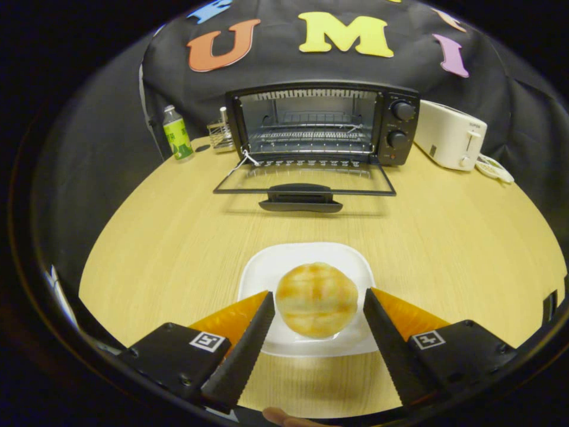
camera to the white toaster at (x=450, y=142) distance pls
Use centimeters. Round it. 26
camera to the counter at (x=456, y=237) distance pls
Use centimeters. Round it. 19
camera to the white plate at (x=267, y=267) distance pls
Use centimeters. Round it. 21
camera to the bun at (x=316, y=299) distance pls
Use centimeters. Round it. 14
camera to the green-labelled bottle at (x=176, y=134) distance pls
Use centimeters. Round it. 41
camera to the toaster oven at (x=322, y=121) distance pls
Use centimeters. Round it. 43
